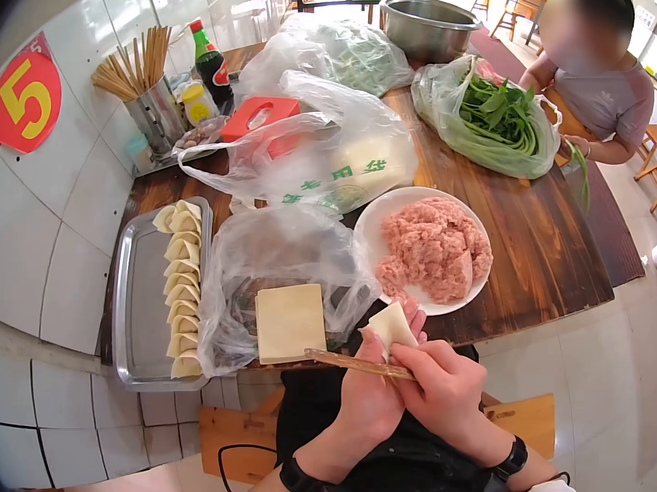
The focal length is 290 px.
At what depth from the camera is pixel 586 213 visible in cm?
53.2

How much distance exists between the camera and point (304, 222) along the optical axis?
37.4cm

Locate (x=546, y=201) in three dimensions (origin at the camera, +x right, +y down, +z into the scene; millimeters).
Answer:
(417, -93, 439)

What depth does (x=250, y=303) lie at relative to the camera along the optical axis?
40.3 centimetres

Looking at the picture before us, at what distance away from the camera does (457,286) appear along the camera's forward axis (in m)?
0.344

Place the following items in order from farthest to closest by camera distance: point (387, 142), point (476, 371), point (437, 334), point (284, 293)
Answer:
point (284, 293) > point (437, 334) > point (387, 142) > point (476, 371)

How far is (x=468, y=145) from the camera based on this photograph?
456 mm

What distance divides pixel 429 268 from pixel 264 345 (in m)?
0.247

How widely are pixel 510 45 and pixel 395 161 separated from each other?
3.901 m

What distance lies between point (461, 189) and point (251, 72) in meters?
0.475

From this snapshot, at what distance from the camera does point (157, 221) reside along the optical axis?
43.8cm

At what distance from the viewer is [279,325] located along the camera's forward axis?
37.6 cm

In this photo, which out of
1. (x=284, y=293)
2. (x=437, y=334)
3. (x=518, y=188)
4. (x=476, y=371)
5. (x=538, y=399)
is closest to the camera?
(x=476, y=371)

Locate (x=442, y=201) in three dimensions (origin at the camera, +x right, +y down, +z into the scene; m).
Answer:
(0.161, -0.065, 0.385)

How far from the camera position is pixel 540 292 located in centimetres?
36.1

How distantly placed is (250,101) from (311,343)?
0.453 meters

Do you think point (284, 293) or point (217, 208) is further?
point (217, 208)

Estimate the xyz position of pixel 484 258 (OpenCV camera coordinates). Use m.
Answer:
(0.209, 0.017, 0.347)

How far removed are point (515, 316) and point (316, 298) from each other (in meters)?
0.293

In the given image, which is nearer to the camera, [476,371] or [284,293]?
[476,371]

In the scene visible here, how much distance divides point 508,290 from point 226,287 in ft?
1.385

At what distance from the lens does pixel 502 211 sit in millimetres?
432

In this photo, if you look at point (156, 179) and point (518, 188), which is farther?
point (156, 179)
